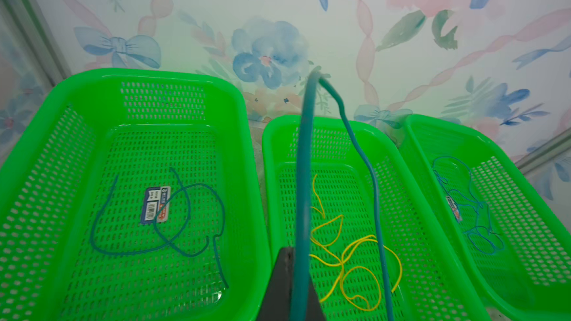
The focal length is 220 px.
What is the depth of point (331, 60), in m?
0.438
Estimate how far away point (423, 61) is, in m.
0.443
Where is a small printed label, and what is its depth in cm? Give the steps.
Pixel: (156, 195)
Edge pixels: (143, 204), (168, 205)
Apparent size = sqrt((168 - 143)^2 + (205 - 204)^2) = 25 px
True size: about 3.8 cm
Distance from the camera = focal length * true size / apparent size = 220 * 3.8 / 25 = 33.4 cm
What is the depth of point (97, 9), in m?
0.367
